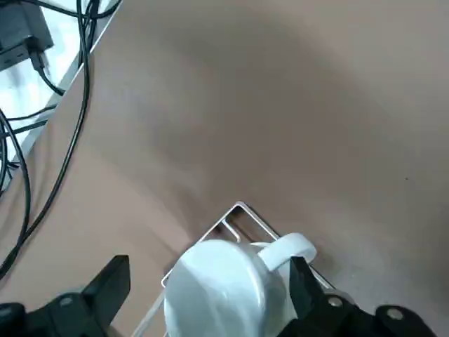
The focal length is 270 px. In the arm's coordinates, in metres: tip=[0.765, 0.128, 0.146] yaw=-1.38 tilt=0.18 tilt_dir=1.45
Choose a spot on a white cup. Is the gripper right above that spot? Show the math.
White cup: pixel (226, 291)
Spot straight below the gripper: (211, 260)
Offset right in the image ≈ 0.012 m
Offset up in the image ≈ -0.010 m
Image right, in the arm's axes = (cos(yaw), sin(yaw)) = (cos(-1.38), sin(-1.38)) = (0.190, -0.982)
Image up, in the arm's axes = (-sin(yaw), cos(yaw)) = (0.982, 0.190)
Move = offset right × image right + offset up × image up = 0.012 × (0.190, -0.982) + (-0.010) × (0.982, 0.190) = (-0.008, -0.014) m
Target = tip + move = (0.765, 0.128) + (-0.008, -0.014) = (0.757, 0.114) m
Distance to move = √((-0.008)² + (-0.014)²) = 0.016 m
Lined up (within 0.02 m)? 0.016 < 0.02, so yes
